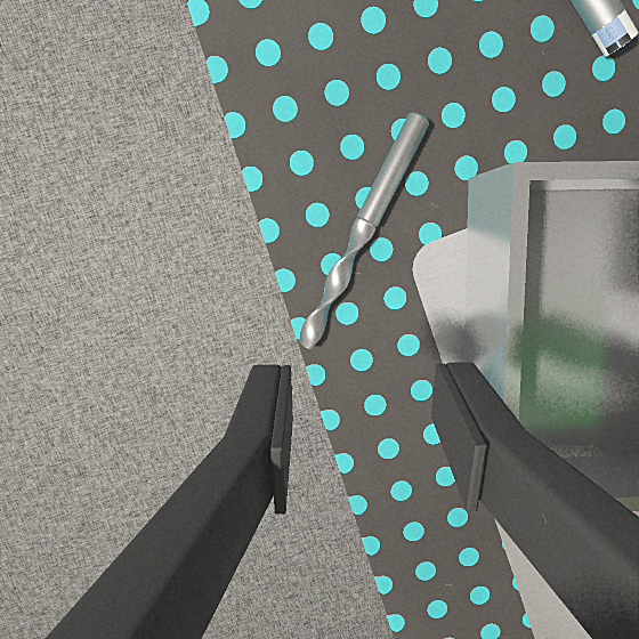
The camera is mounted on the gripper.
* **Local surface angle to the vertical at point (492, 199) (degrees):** 0
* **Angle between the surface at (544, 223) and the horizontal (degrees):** 0
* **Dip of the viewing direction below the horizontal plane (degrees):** 80
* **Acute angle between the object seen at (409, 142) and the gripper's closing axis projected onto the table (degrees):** 63
